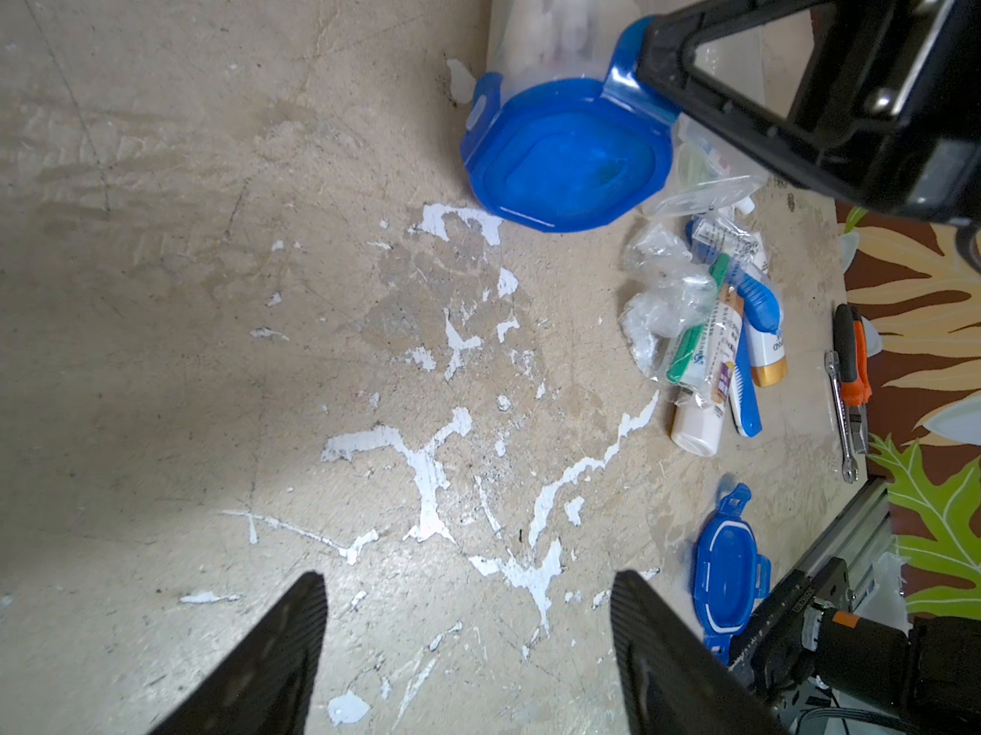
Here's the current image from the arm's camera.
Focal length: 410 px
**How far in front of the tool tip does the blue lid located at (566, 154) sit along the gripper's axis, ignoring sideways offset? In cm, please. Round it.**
12 cm

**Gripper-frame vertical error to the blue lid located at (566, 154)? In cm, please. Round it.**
8 cm up

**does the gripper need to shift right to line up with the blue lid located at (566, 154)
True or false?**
true

